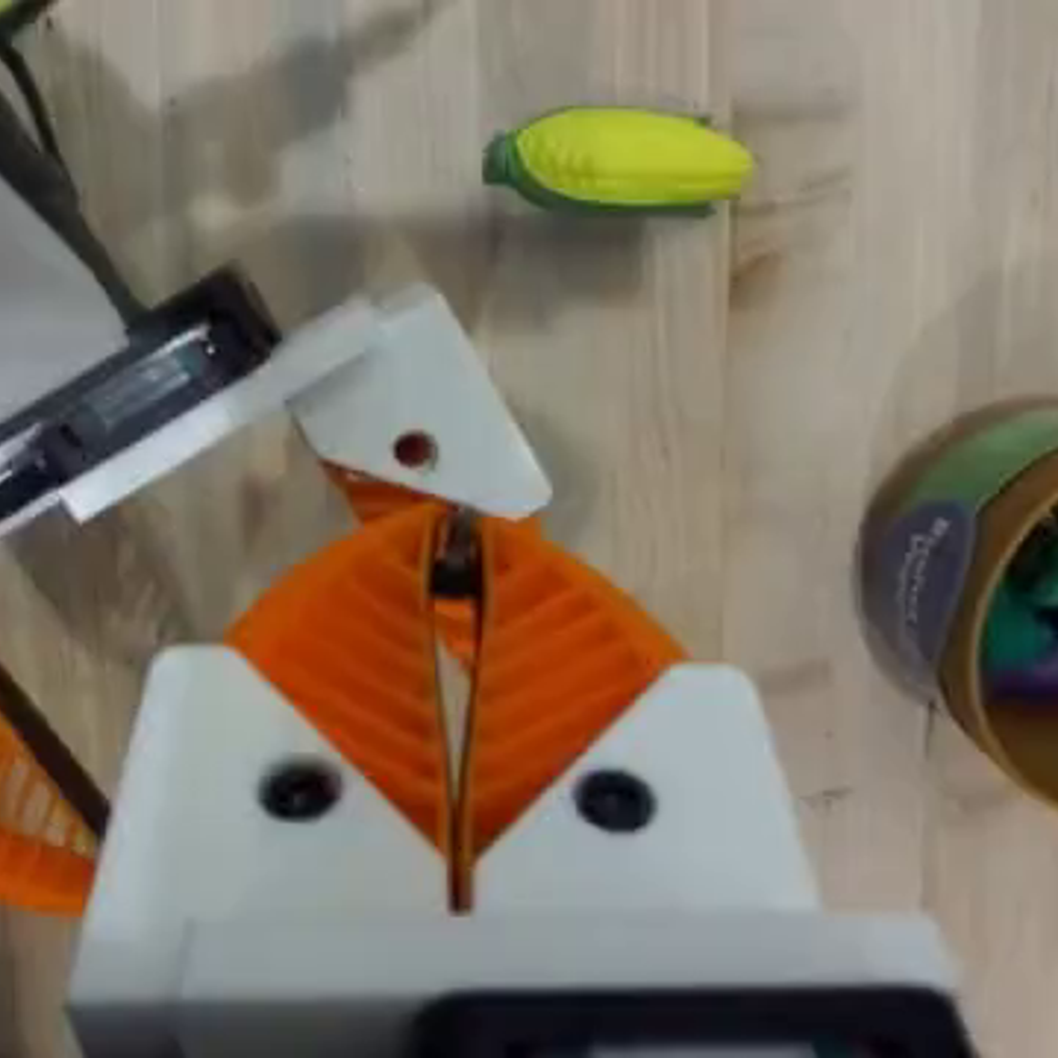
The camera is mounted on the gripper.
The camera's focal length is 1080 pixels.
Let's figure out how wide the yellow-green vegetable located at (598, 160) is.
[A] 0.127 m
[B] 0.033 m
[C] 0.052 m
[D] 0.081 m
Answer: B
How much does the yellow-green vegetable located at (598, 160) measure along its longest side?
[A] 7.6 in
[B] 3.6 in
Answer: B
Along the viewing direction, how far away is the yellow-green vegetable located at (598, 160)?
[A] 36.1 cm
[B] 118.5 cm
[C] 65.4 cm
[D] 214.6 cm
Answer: A
